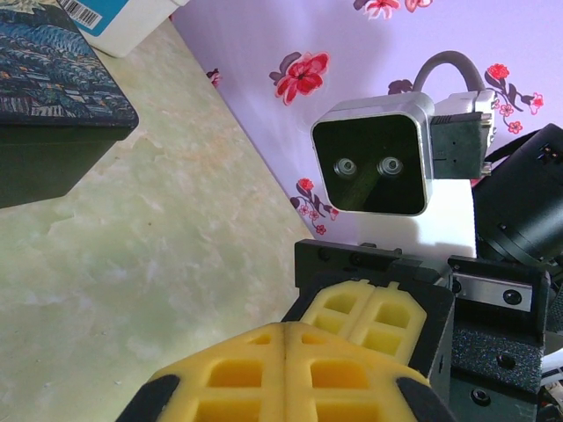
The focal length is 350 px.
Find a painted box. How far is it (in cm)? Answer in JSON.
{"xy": [65, 112], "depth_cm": 17.7}
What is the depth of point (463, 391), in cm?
13.2
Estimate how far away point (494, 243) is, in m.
0.180
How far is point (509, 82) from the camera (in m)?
0.554
